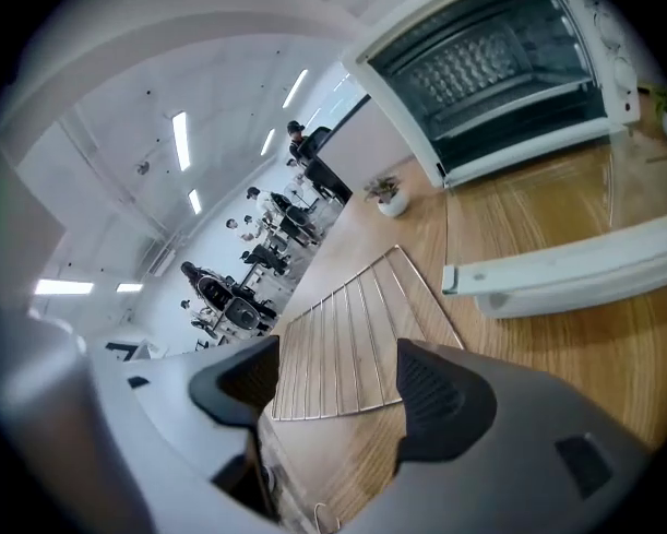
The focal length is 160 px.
**How far apart, point to point, are the point at [295, 322] and the point at [191, 229]?
A: 19286 millimeters
B: 35754 millimeters
C: 10403 millimeters
D: 5612 millimeters**
D

**Is it the point at [473, 211] or the point at [191, 229] that's farther from the camera?
A: the point at [473, 211]
B: the point at [191, 229]**
B

**Which is nearer in depth, the point at [437, 316] or the point at [205, 233]?
A: the point at [205, 233]
B: the point at [437, 316]**
B

**Judge whether the point at [299, 265] lies more than 2000 millimeters away from the camera.
A: Yes
B: No**
A

